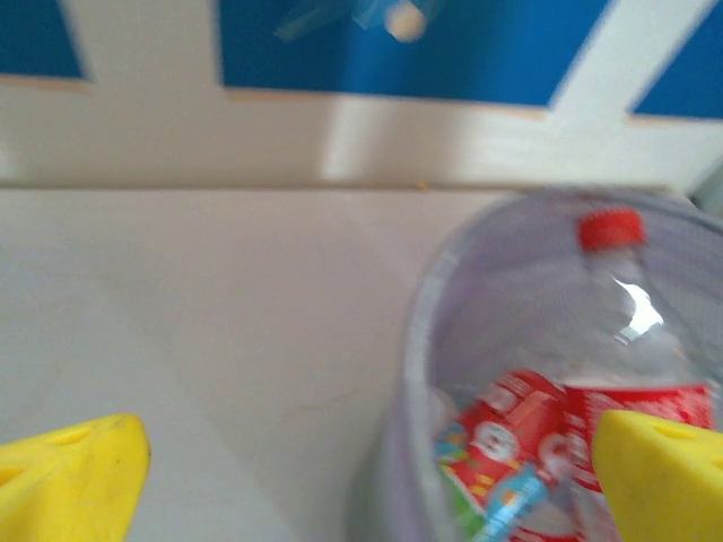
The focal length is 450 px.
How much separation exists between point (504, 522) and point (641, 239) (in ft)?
0.527

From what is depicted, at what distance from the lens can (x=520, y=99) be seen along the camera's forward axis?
560mm

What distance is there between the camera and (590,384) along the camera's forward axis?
22.8 cm

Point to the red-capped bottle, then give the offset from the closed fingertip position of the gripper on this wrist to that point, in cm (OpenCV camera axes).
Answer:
(638, 338), offset (13.9, 0.0, 13.1)

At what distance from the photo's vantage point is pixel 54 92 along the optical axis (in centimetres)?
44.1

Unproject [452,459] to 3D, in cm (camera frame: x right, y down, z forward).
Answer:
(4.9, 10.3, 24.1)

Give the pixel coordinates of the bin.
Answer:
(412, 326)

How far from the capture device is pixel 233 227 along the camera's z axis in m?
0.527

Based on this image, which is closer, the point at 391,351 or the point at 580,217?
the point at 580,217

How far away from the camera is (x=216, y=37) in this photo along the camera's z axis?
431 millimetres

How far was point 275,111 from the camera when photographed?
1.667 ft

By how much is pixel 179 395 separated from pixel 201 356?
0.137 feet

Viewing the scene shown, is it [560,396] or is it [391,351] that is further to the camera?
[391,351]

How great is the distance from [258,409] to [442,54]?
1.375 ft

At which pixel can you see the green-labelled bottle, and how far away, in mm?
[462,498], 228 mm

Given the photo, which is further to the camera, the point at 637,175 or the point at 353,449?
the point at 637,175

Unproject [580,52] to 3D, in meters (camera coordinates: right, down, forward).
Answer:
(0.258, -0.258, 0.520)

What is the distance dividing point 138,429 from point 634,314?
22.9 centimetres

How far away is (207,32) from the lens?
0.424 meters

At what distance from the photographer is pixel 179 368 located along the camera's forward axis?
1.363 feet
